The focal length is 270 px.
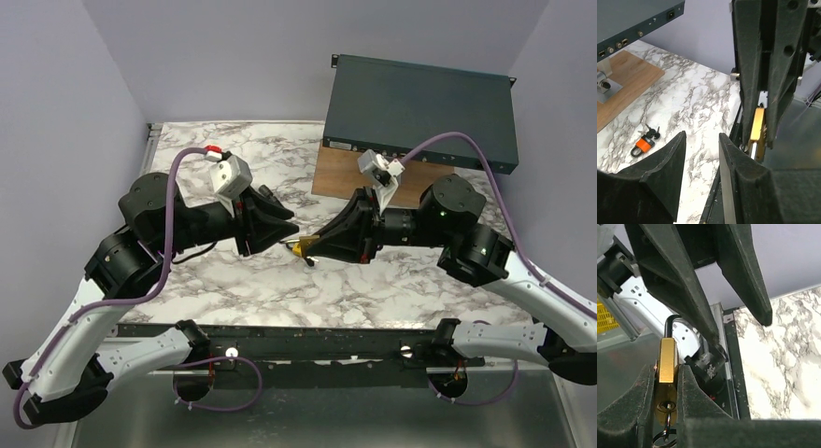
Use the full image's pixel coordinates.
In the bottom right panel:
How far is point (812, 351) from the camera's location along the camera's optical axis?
627mm

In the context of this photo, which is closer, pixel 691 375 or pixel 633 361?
pixel 691 375

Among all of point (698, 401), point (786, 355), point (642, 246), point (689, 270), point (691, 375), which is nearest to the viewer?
point (698, 401)

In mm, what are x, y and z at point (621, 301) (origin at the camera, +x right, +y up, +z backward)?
(-168, 67, -495)

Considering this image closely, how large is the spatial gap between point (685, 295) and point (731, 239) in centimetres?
4.2

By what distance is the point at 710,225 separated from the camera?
7.27 inches

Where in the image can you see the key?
[668,422]

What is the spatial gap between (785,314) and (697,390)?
2.158 ft

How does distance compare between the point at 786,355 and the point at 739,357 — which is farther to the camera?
the point at 739,357

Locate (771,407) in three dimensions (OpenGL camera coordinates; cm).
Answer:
(12.9, -14.9, -57.1)

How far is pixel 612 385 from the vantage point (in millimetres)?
756

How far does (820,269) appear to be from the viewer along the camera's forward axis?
767mm

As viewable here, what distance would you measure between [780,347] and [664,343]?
1.839 feet

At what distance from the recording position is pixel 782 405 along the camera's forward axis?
0.566 metres

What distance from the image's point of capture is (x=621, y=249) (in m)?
0.485

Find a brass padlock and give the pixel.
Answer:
(668, 364)

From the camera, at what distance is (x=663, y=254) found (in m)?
0.140

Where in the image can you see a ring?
[663,440]

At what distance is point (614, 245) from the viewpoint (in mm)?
478

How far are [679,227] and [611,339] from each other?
0.787 m
